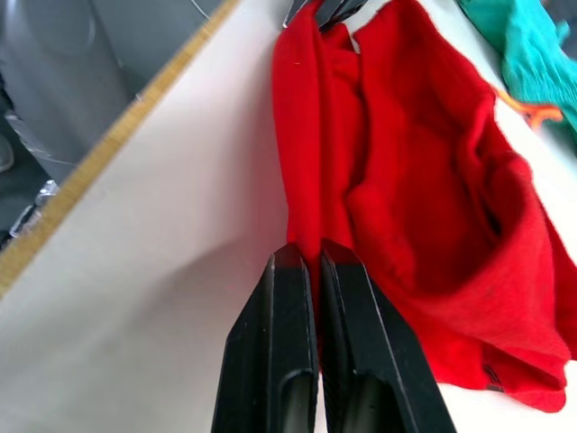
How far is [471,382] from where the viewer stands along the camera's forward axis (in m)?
0.150

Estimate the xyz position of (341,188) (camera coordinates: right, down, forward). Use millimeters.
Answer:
(20, -9, 130)

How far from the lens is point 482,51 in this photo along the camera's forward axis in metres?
0.372

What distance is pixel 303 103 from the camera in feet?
0.407

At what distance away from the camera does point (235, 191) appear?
0.130m

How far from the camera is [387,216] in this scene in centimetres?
14.3

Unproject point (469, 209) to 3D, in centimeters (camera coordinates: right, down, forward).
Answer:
(8.5, -0.2, 16.5)

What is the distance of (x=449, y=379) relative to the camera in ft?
0.477

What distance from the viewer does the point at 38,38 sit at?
0.247m

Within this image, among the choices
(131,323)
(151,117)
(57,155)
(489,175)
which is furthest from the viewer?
(57,155)

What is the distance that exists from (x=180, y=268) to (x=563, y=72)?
17.10 inches

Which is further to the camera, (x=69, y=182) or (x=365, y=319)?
(x=69, y=182)

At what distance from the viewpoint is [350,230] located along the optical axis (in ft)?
0.425

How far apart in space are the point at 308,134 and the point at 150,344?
0.079 m

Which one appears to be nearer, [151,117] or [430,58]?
[151,117]

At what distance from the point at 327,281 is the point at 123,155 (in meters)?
0.079

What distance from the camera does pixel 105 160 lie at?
0.109 m

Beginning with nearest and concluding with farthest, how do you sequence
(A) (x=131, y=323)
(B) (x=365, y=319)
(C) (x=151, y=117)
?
(B) (x=365, y=319) → (A) (x=131, y=323) → (C) (x=151, y=117)

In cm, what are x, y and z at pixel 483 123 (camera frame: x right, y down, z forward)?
(9.7, -4.5, 17.3)

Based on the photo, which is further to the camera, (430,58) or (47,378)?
(430,58)

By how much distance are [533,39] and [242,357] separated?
44.1 cm

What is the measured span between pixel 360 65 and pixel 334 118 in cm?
6.6

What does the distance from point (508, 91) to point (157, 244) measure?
1.315 ft
